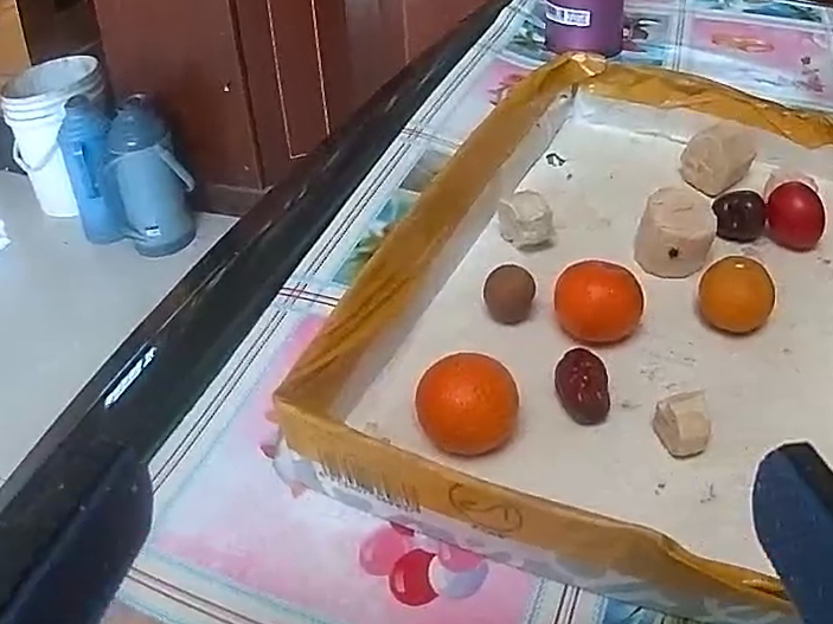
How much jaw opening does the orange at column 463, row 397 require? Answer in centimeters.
3.4 cm.

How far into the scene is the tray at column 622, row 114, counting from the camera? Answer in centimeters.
41.6 cm.

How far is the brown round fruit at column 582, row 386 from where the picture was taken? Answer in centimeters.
25.0 cm.

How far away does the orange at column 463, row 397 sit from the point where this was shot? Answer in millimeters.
229 mm.

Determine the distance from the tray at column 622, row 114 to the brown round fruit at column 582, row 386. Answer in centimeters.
21.5 cm.

